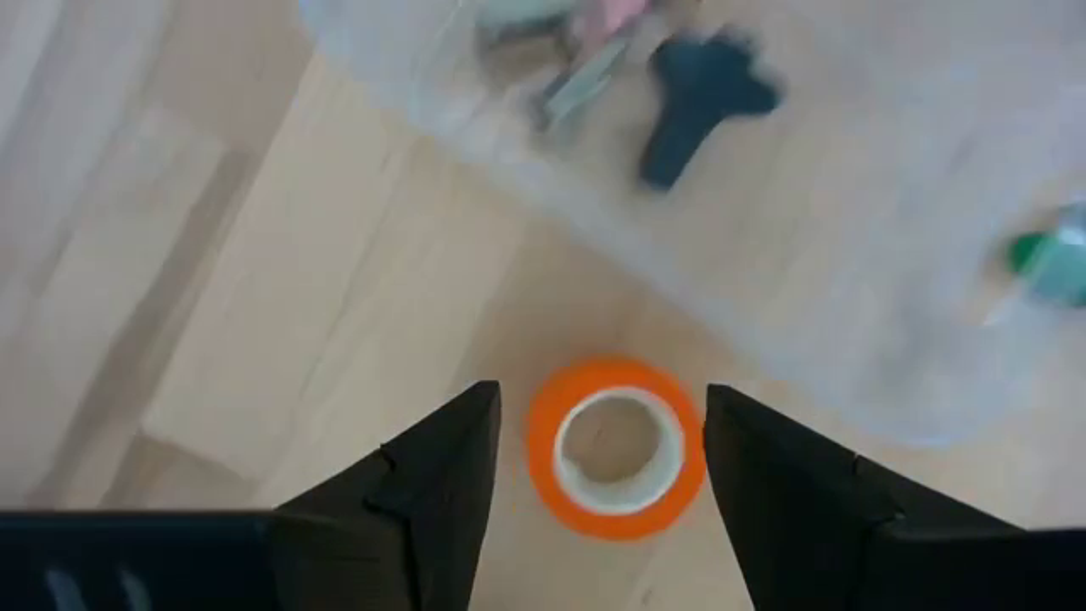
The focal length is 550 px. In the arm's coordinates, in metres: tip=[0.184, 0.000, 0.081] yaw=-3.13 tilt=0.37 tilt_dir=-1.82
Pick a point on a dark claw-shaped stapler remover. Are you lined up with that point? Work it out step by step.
Dark claw-shaped stapler remover: pixel (701, 99)
Where the gripper would land: (550, 364)
Gap right in the image ≈ 0.057 m
Gap up in the image ≈ 0.100 m
Image right, in the arm's axes = (cos(yaw), sin(yaw)) = (cos(-3.13), sin(-3.13)) = (-1.000, -0.012)
Image up, in the arm's axes = (-sin(yaw), cos(yaw)) = (0.012, -1.000)
Move = gap right × image right + gap up × image up = 0.057 × (-1.000, -0.012) + 0.100 × (0.012, -1.000) = (-0.056, -0.101) m
Target = tip + move = (0.184, 0.000) + (-0.056, -0.101) = (0.128, -0.101) m
Distance to move = √((-0.056)² + (-0.101)²) = 0.115 m
Lined up (within 0.02 m)? 0.115 ≥ 0.02, so no
